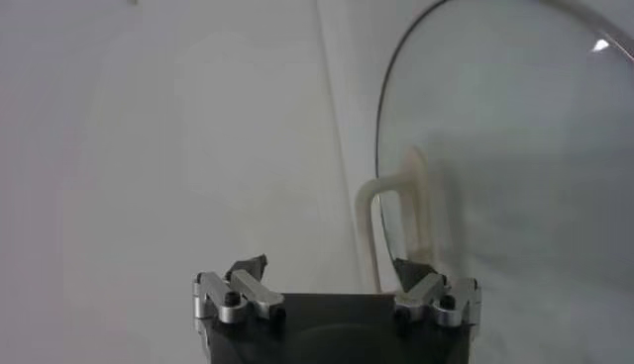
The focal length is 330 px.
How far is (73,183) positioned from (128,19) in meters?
0.244

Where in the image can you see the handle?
(395, 223)

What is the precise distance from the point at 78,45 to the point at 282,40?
11.06 inches

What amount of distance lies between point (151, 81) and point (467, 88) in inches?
17.25

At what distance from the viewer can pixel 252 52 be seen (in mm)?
481

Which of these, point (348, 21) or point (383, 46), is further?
point (348, 21)

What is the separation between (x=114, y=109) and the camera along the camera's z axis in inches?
18.02

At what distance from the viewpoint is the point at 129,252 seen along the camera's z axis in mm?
478

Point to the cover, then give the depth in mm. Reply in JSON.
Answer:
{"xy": [515, 149], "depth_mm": 152}

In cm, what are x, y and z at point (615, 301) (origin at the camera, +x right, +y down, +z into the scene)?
(11.2, 4.4, 12.1)

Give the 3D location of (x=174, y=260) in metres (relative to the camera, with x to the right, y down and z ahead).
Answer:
(-0.217, 0.116, 0.490)

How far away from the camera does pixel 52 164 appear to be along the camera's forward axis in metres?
0.452

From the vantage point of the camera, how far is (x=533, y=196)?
148mm

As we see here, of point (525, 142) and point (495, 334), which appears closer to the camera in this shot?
point (525, 142)

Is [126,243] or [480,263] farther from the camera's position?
[126,243]

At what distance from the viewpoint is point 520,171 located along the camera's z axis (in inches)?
6.00

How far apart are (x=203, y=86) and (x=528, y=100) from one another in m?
0.435

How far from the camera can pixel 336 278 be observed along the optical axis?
20.93 inches

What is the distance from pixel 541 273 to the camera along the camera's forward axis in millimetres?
152
